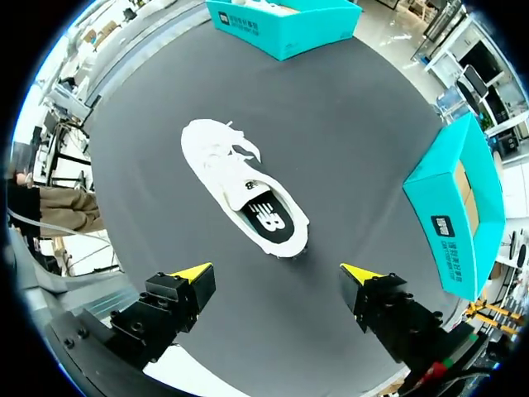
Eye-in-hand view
Prompt: Can you estimate how long the tongue is in mm?
Response: 47 millimeters

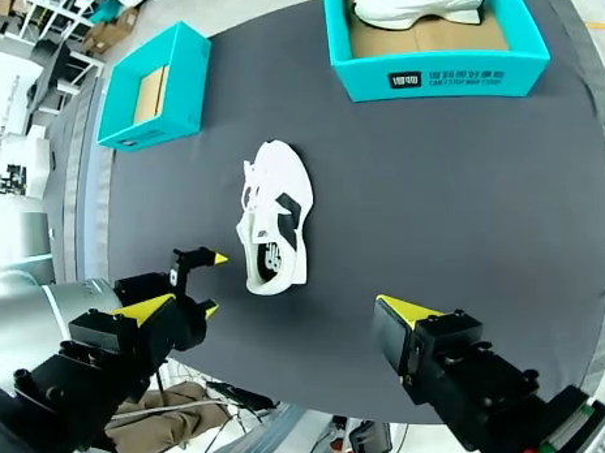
Prompt: Can you estimate how long the shoe seen at (278, 199) is in mm?
Response: 288 millimeters

